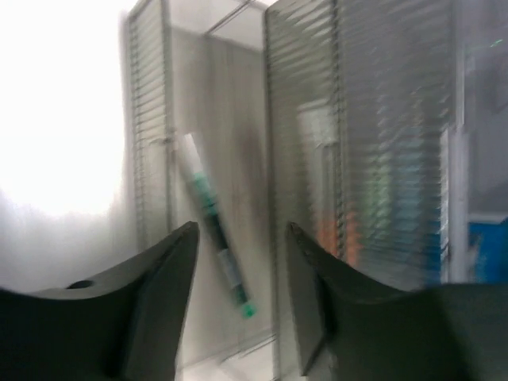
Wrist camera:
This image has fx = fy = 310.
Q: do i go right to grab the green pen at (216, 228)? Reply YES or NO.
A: NO
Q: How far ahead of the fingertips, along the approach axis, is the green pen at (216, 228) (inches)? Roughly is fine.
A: Approximately 2 in.
